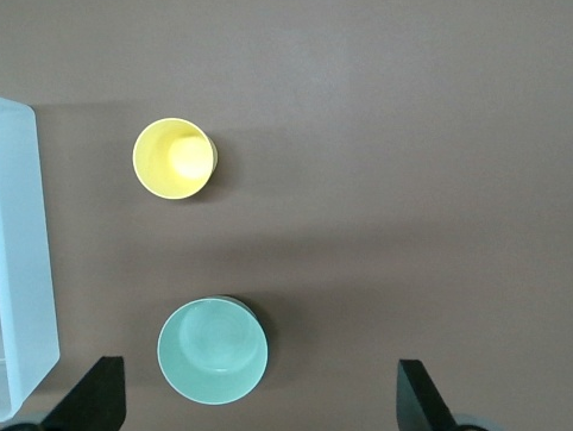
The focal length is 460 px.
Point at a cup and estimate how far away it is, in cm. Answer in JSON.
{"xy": [174, 157], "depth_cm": 50.8}
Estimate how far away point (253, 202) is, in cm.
52.1
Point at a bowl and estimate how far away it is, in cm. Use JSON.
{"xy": [213, 351], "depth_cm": 53.8}
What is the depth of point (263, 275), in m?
0.534
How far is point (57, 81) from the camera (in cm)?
50.5
